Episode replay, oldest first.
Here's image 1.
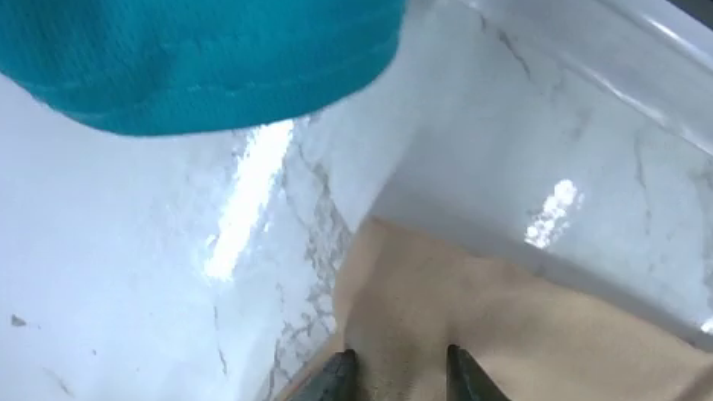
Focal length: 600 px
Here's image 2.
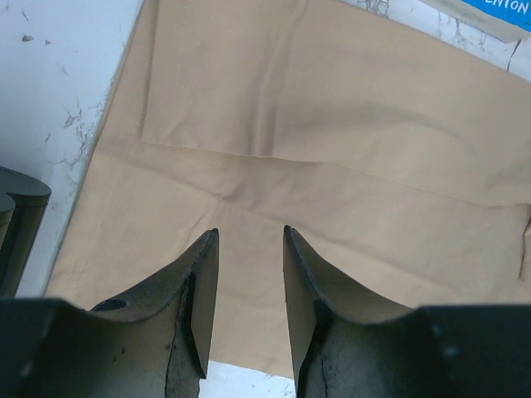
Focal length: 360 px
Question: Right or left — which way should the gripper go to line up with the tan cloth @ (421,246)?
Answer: right

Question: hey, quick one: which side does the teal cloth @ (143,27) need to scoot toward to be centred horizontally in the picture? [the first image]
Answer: right

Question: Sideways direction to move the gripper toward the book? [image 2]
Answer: right

